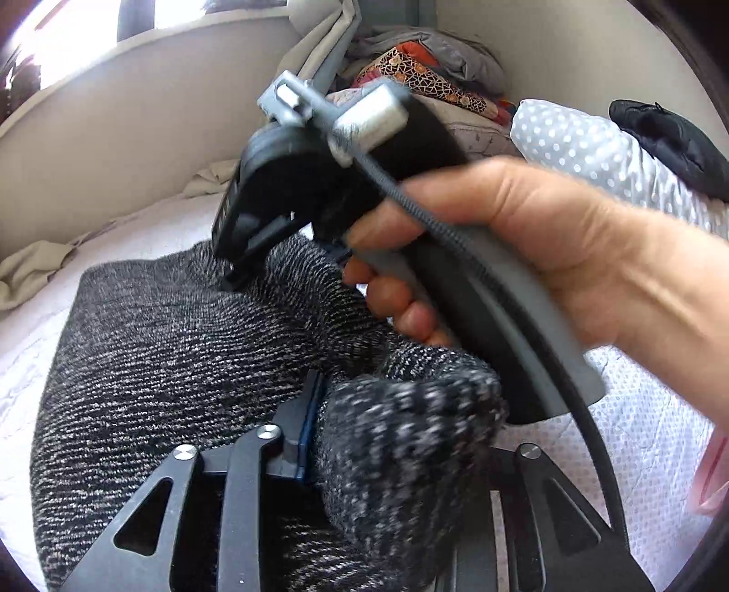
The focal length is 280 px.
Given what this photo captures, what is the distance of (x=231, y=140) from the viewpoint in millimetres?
646

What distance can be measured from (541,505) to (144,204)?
0.919 metres

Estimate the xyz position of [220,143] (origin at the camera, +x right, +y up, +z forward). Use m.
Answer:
(-0.386, 0.469, 0.633)

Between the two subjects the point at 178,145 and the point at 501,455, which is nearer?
the point at 501,455

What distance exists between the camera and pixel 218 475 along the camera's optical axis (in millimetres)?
63

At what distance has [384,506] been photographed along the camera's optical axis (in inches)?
2.06

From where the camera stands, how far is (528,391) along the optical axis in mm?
77

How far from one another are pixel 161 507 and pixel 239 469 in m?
0.027

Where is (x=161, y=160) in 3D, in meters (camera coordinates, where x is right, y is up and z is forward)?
(-0.537, 0.405, 0.558)

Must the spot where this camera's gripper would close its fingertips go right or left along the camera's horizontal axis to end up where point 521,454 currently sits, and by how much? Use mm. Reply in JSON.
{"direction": "right", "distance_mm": 50}

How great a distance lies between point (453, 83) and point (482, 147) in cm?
16.7

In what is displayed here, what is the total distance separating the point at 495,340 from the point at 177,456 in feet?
0.353

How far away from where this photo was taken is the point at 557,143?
29.3cm

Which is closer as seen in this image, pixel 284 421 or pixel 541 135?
pixel 284 421

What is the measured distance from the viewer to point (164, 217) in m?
0.512

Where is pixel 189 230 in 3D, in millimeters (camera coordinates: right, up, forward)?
(-297, 138, 424)

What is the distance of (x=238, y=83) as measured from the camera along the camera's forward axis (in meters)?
0.544

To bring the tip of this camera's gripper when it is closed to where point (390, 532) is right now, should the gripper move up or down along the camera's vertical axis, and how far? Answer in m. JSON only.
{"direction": "down", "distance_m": 0.020}

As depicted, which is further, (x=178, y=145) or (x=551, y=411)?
(x=178, y=145)

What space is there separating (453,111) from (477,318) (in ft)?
1.872

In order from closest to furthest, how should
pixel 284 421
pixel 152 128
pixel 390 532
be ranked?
pixel 390 532 < pixel 284 421 < pixel 152 128

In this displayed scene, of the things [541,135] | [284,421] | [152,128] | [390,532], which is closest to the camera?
[390,532]

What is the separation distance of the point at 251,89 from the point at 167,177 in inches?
13.64

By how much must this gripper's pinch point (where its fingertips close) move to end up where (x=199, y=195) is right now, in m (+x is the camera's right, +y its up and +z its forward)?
(-0.404, 0.325, 0.470)

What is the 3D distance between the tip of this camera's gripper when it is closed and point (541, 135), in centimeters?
46.4

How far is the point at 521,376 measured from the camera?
79mm

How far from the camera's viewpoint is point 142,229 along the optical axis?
476 mm
